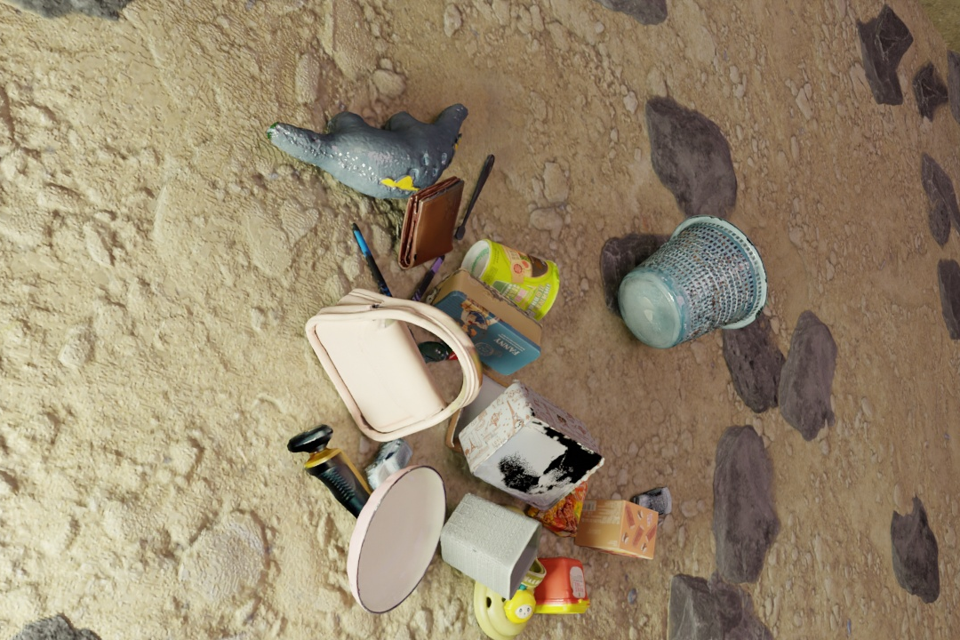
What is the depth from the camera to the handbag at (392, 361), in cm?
99.5
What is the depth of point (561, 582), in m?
1.187
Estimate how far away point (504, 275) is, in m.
1.172
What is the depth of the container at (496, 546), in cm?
111.3
